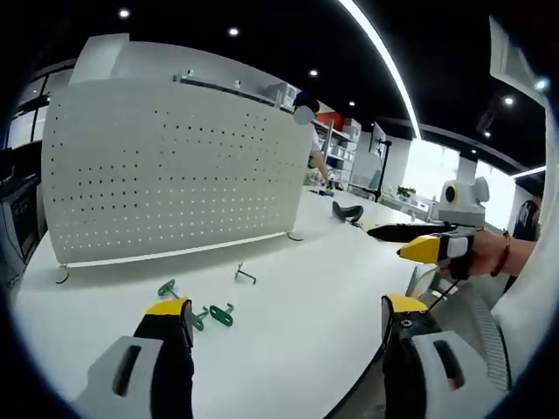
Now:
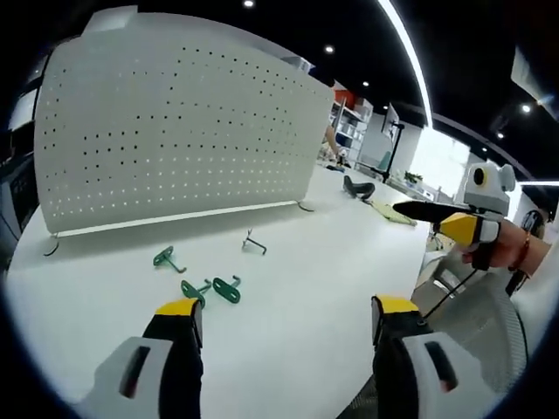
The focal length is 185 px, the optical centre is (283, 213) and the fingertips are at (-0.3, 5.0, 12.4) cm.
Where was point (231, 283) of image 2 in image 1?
[225, 310]
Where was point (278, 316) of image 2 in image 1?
[267, 337]
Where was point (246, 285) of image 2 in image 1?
[239, 311]
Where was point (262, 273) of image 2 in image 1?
[254, 301]
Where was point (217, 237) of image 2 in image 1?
[212, 271]
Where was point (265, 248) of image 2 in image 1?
[255, 278]
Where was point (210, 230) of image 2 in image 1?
[205, 265]
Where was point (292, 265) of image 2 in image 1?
[280, 293]
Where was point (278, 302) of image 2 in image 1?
[267, 325]
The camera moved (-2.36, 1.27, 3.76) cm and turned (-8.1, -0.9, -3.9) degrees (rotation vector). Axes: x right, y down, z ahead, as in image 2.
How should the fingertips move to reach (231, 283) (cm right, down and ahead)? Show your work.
Match in image 1: (225, 310)
Lens distortion: too large to triangulate
Depth by eye ≈ 24.7 cm
Right of the camera ≈ -7.6 cm
Down from the camera ≈ 10.2 cm
Offset = (right, down, depth) - fingertips = (-7.6, 10.2, 24.7) - (-0.3, 5.0, 12.4) = (-7.3, 5.2, 12.3) cm
Is that point where the fingertips would close? no
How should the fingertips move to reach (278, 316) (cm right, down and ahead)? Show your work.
Match in image 1: (267, 337)
Lens distortion: too large to triangulate
Depth by eye ≈ 21.6 cm
Right of the camera ≈ -0.7 cm
Down from the camera ≈ 13.4 cm
Offset = (right, down, depth) - fingertips = (-0.7, 13.4, 21.6) - (-0.3, 5.0, 12.4) = (-0.4, 8.4, 9.2) cm
Is that point where the fingertips would close? no
